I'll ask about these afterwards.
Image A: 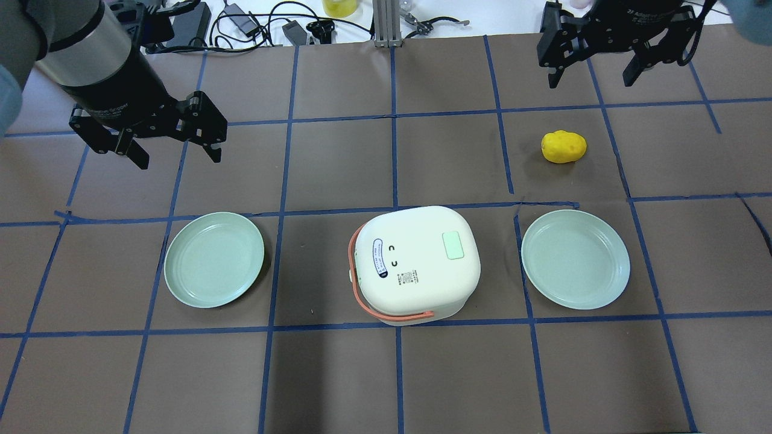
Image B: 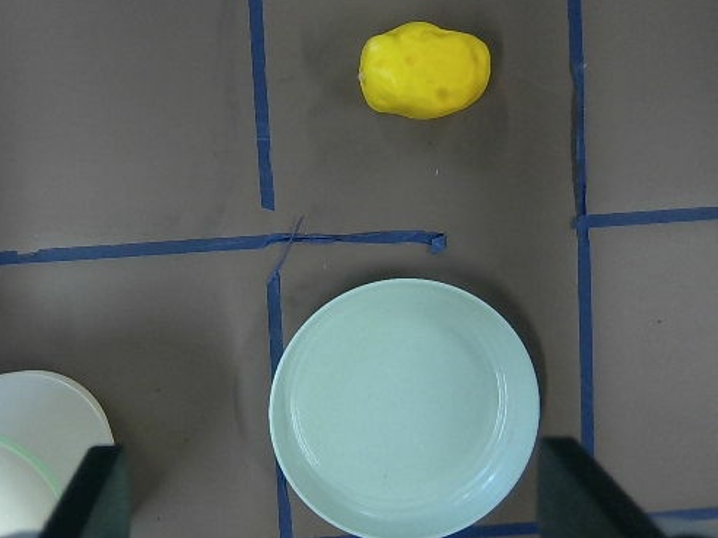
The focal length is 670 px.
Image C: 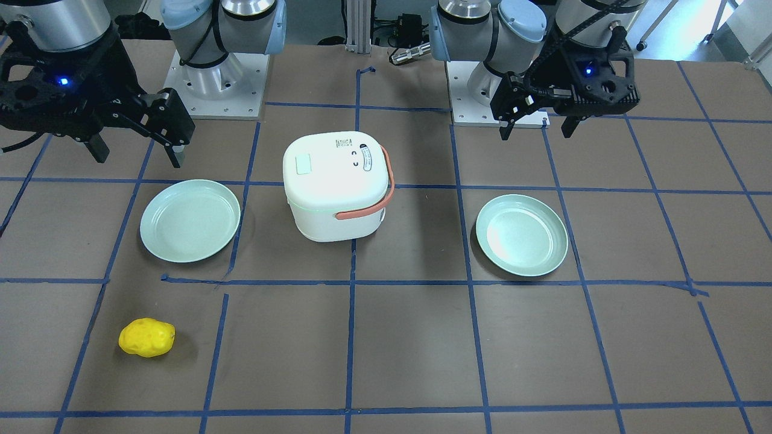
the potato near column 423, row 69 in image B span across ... 9.1 centimeters
